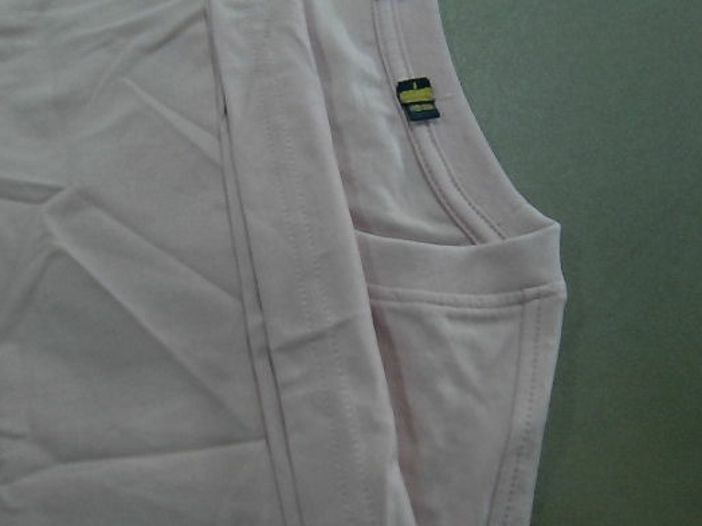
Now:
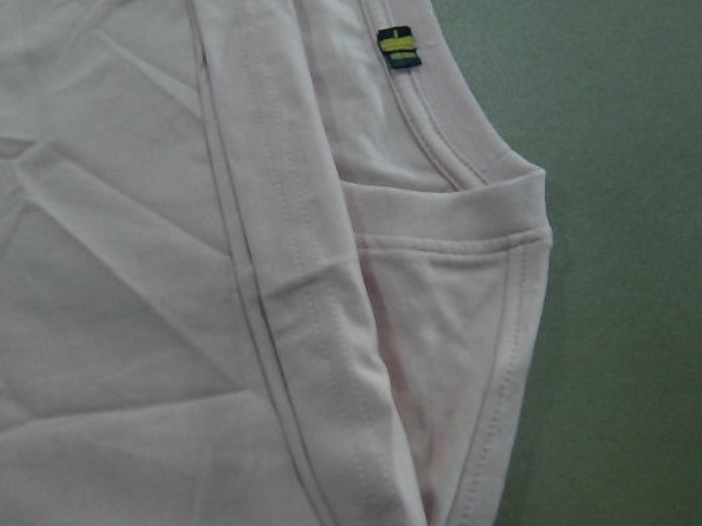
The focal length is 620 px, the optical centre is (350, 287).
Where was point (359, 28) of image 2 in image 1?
[379, 79]
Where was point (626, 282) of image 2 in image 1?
[638, 338]
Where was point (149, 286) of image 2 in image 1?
[172, 333]
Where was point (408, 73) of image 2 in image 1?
[427, 124]
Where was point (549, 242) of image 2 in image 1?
[564, 296]
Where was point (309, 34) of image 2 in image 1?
[330, 84]
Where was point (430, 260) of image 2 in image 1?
[446, 314]
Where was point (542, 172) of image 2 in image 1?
[557, 226]
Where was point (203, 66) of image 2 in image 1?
[226, 115]
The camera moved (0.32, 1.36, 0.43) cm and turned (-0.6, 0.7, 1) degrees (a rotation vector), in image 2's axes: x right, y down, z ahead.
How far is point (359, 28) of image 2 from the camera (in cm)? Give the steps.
Match in image 1: (379, 79)
Lens distortion: small
Corrected for the turn = (379, 79) rotated by (0.6, -0.7, -1) degrees = (368, 71)
Parallax in y = 71 - 28 = 43 px
Pixels from centre = 71 - 287 = -216 px
Depth = (focal length * move down - pixels from centre * move ahead) / parallax = (620 * 1.36 - (-216) * 0.43) / 43 = (843.2 - (-92.88)) / 43 = 936.08 / 43 = 21.8 cm
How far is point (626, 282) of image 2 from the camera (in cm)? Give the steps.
Match in image 1: (638, 338)
Lens distortion: small
Corrected for the turn = (638, 338) rotated by (0.6, -0.7, -1) degrees = (629, 326)
Parallax in y = 326 - 282 = 44 px
Pixels from centre = 326 - 287 = 39 px
Depth = (focal length * move down - pixels from centre * move ahead) / parallax = (620 * 1.36 - 39 * 0.43) / 44 = (843.2 - 16.77) / 44 = 826.43 / 44 = 18.8 cm
